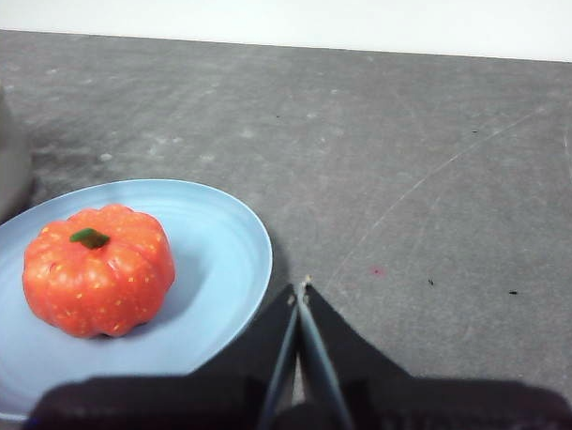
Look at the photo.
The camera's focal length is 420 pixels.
Can the camera see the pumpkin right now?
Yes
